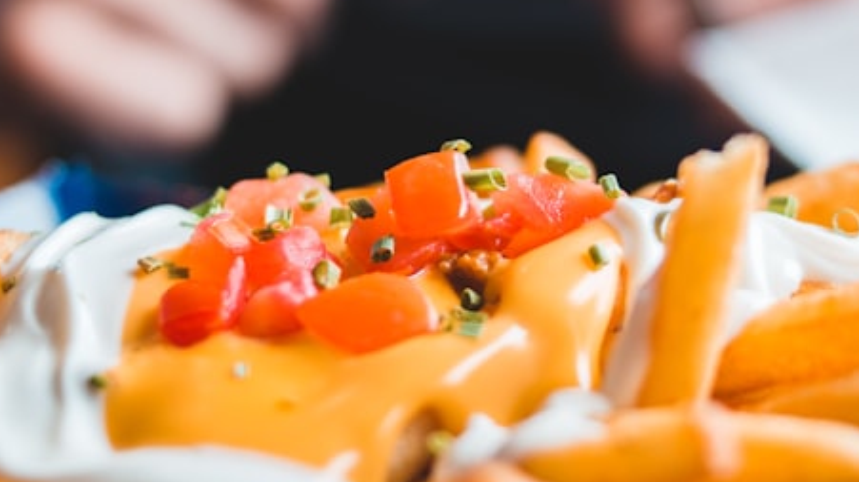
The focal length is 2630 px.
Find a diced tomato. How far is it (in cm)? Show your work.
Position in the image: (368, 311)
Opposite edges: (299, 319), (433, 307)
Size in pixels = √((433 - 299)² + (319 - 307)²) = 135 px
Actual size ≈ 1.7 cm
Depth = focal length × actual size / size in pixels = 2630 × 1.7 / 135 = 33.1 cm
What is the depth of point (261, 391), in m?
0.315
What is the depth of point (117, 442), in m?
0.315
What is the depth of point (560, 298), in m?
0.328
